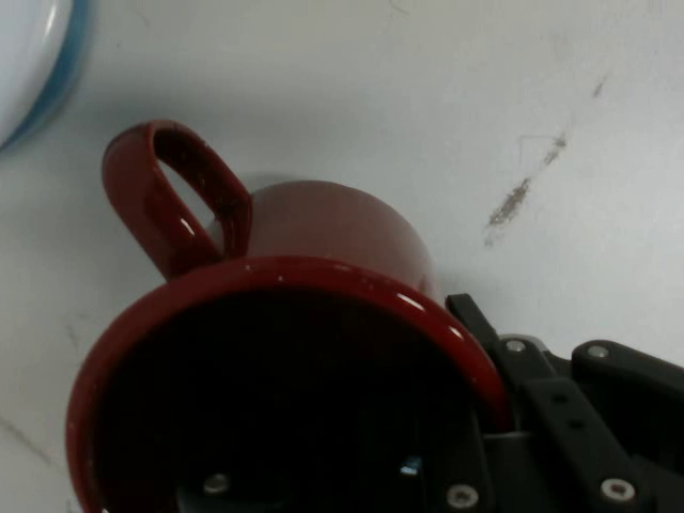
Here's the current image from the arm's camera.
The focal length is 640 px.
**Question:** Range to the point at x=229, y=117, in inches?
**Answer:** Approximately 9.5 inches

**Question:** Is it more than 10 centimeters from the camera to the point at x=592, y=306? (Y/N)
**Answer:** Y

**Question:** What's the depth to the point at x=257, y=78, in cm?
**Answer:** Approximately 23.9 centimeters

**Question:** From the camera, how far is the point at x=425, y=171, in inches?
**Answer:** Approximately 9.6 inches

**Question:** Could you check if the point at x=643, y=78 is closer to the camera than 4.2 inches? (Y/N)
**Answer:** N

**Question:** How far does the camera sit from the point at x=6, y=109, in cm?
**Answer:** Approximately 21.7 centimeters

